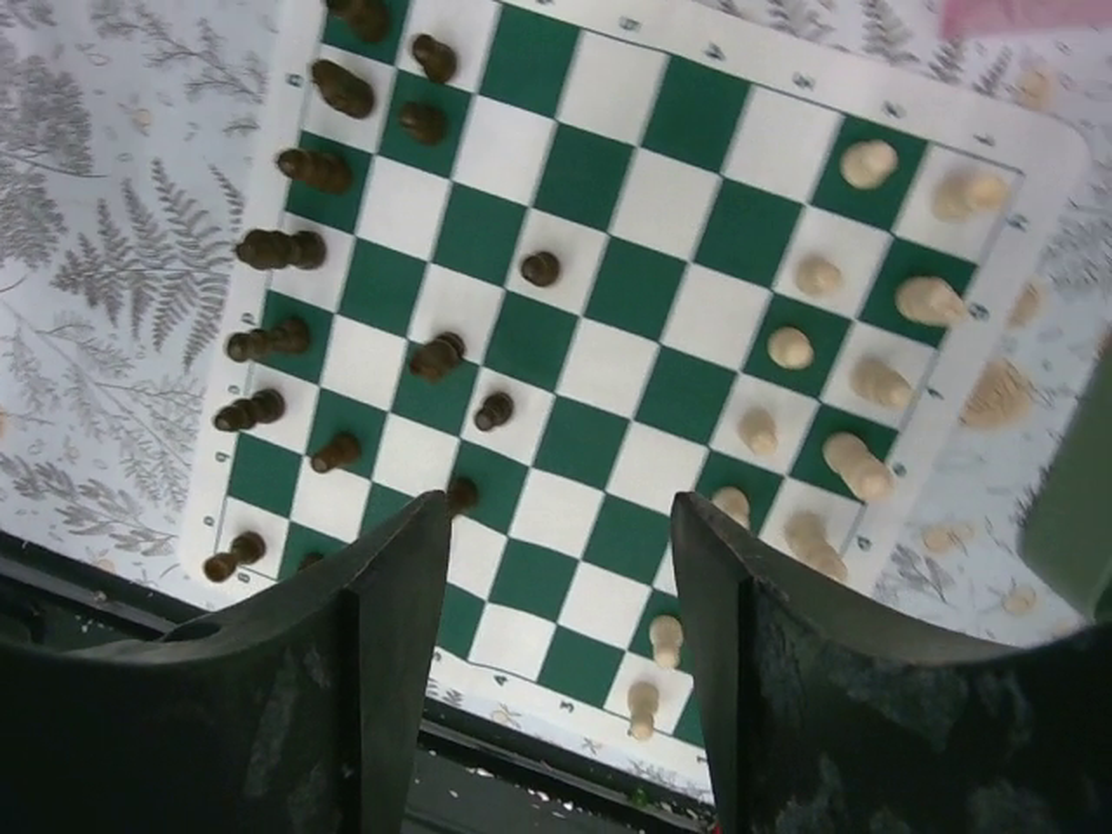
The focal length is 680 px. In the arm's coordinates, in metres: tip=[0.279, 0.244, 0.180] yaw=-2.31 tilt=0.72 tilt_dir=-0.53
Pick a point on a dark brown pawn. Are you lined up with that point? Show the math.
Dark brown pawn: pixel (249, 548)
Spot straight below the gripper: (623, 406)
Gap right in the image ≈ -0.190 m
Gap up in the image ≈ -0.076 m
Image right, in the arm's axes = (cos(yaw), sin(yaw)) = (cos(-2.31), sin(-2.31)) = (-0.674, -0.739)
Image up, in the arm's axes = (-sin(yaw), cos(yaw)) = (0.739, -0.674)
Move = gap right × image right + gap up × image up = -0.190 × (-0.674, -0.739) + (-0.076) × (0.739, -0.674) = (0.072, 0.192) m
Goal = tip + move = (0.279, 0.244) + (0.072, 0.192) = (0.351, 0.436) m
Length of the move = √(0.072² + 0.192²) = 0.205 m
Lined up (within 0.02 m)? 0.205 ≥ 0.02, so no
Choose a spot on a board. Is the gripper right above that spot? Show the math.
Board: pixel (654, 143)
Spot straight below the gripper: (623, 406)
Gap right in the image ≈ 0.013 m
Gap up in the image ≈ 0.112 m
Image right, in the arm's axes = (cos(yaw), sin(yaw)) = (cos(-2.31), sin(-2.31)) = (-0.674, -0.739)
Image up, in the arm's axes = (-sin(yaw), cos(yaw)) = (0.739, -0.674)
Move = gap right × image right + gap up × image up = 0.013 × (-0.674, -0.739) + 0.112 × (0.739, -0.674) = (0.074, -0.085) m
Goal = tip + move = (0.279, 0.244) + (0.074, -0.085) = (0.353, 0.159) m
Length of the move = √(0.074² + (-0.085)²) = 0.113 m
Lined up (within 0.02 m)? 0.113 ≥ 0.02, so no
